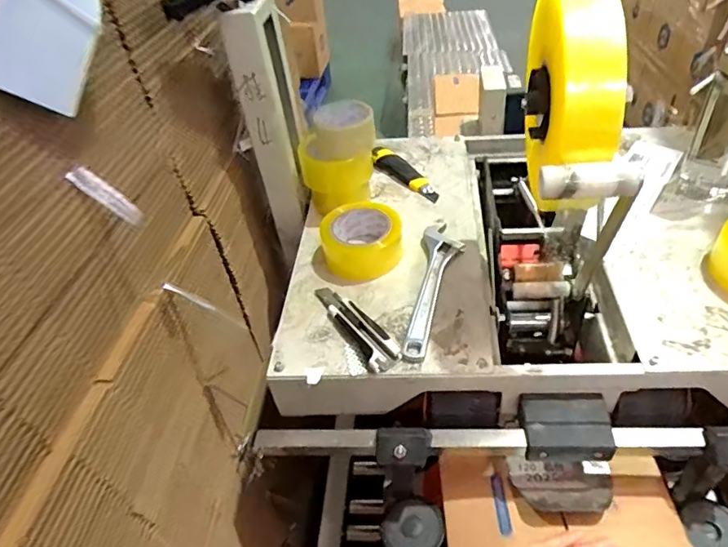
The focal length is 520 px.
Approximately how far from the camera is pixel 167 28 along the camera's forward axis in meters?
0.657

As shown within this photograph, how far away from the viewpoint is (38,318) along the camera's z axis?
0.456 meters

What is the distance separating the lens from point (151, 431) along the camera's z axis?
573 millimetres

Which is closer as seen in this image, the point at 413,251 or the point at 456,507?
the point at 456,507

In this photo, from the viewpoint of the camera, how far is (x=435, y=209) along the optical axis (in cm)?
82.4

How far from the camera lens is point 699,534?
0.566 metres

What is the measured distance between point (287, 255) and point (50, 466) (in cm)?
54.4

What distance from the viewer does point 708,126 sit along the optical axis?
694 millimetres

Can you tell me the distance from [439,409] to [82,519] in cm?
38.8

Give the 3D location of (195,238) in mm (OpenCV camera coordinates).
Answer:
(-219, -46, 695)

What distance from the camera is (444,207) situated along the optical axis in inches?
32.52

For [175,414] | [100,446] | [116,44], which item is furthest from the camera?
[175,414]

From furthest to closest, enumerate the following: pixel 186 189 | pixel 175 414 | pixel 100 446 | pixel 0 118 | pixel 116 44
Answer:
pixel 186 189 → pixel 175 414 → pixel 116 44 → pixel 100 446 → pixel 0 118

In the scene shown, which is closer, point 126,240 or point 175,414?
point 126,240

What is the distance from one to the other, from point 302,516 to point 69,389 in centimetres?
81.2

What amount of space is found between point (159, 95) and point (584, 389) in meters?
0.609

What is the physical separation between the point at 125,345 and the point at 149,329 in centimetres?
3.8

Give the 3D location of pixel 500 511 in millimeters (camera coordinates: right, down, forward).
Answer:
(162, 280, 597)

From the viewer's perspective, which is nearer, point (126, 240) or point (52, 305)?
point (52, 305)

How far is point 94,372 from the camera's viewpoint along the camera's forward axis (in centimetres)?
51.2

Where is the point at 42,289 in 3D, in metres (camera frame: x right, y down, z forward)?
(-0.272, 0.013, 0.461)

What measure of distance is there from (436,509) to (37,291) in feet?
1.585

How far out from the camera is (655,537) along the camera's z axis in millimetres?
551
